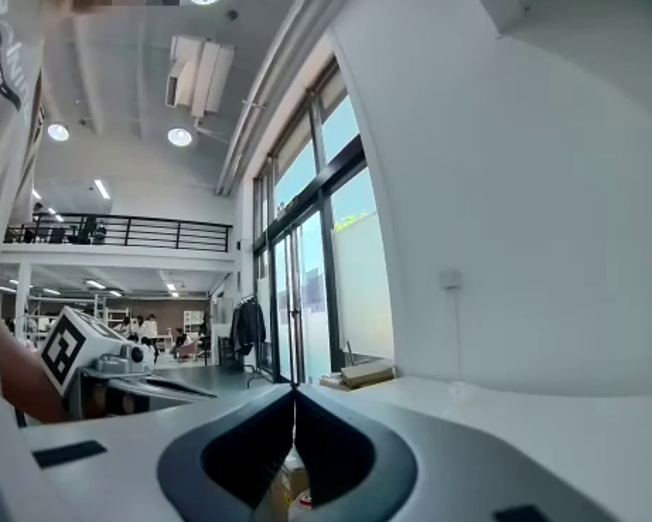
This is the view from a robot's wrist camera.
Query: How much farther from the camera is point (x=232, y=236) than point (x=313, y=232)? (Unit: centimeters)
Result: 245cm
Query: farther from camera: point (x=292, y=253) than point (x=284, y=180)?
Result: no
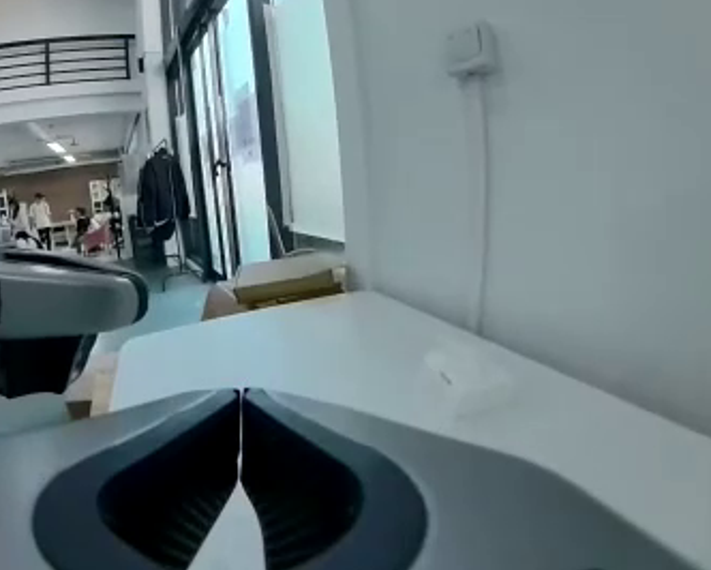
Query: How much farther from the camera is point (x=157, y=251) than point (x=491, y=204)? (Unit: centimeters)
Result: 306cm
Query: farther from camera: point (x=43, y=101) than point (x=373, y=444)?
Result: yes
